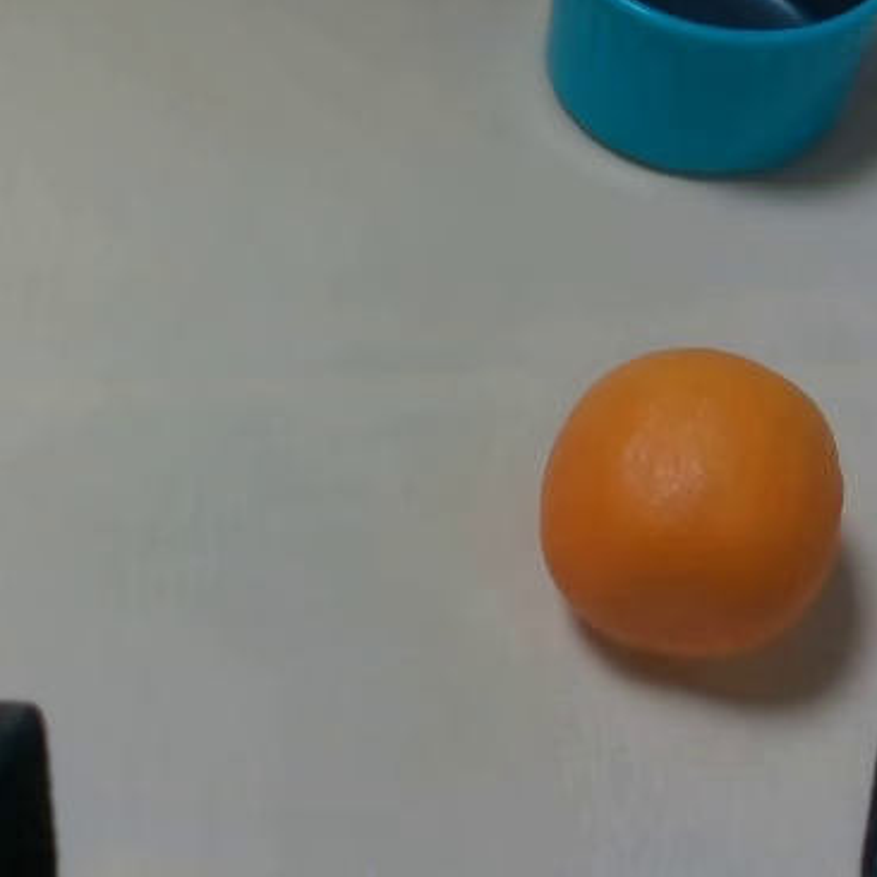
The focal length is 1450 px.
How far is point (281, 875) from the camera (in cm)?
35.3
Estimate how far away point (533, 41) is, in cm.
52.0
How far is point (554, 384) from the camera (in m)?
0.44
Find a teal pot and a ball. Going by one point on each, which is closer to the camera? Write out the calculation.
Teal pot: pixel (729, 5), depth: about 50.3 cm
Ball: pixel (688, 499), depth: about 34.4 cm
Comparison: 34.4 < 50.3
Closer to the camera: ball
